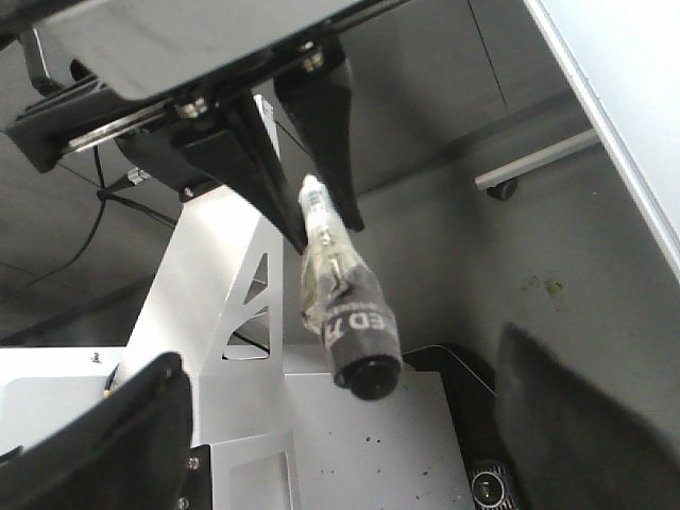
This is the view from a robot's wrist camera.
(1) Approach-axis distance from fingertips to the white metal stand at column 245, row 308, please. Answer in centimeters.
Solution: 36.8 cm
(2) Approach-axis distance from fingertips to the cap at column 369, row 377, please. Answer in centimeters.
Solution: 0.9 cm
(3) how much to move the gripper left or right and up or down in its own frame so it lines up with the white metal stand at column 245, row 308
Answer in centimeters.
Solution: left: 9.6 cm, down: 17.4 cm
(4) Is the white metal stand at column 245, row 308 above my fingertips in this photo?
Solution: yes
